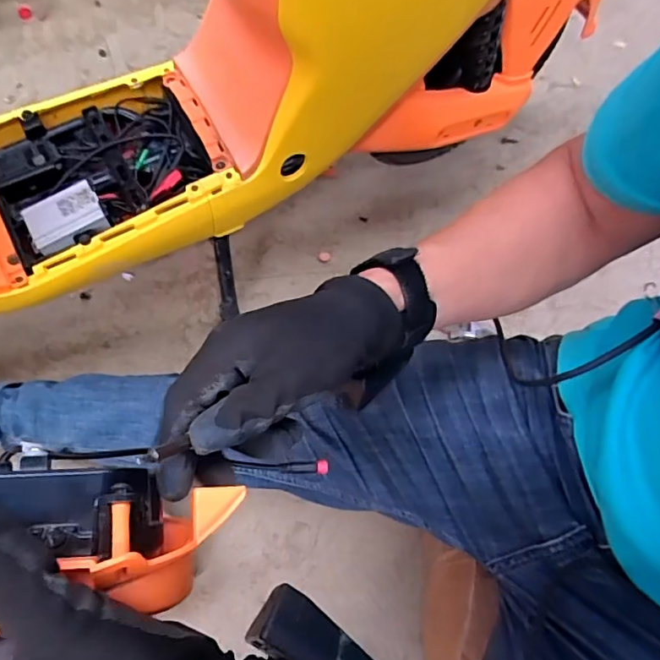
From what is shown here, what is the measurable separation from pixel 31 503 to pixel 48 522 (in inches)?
0.46

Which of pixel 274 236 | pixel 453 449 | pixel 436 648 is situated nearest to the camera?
pixel 453 449

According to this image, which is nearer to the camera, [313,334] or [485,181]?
[313,334]

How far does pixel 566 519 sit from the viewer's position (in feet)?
1.174

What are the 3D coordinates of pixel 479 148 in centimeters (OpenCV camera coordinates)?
(28.9, -35.5, 115.0)

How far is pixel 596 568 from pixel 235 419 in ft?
0.840

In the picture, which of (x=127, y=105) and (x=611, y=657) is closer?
(x=611, y=657)

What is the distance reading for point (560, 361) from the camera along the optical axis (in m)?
0.455

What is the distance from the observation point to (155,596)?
20.7 cm

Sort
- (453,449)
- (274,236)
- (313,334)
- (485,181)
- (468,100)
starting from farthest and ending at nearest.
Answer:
(485,181), (274,236), (468,100), (453,449), (313,334)

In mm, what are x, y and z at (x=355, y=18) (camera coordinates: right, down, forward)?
(19, -324, 602)

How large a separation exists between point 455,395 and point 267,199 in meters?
0.445

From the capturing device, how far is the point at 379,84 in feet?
2.306

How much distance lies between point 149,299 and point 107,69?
2.395 feet

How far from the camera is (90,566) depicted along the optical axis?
178mm

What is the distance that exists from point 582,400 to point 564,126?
40.49 inches

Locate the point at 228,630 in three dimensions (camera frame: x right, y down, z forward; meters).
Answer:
(-0.130, 0.385, 0.594)

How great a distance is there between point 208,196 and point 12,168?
0.915 feet

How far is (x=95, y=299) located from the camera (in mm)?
876

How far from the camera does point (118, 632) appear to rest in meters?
0.161

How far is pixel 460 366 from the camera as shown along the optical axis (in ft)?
1.519

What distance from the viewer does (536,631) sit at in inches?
13.18

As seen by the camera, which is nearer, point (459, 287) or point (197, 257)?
point (459, 287)
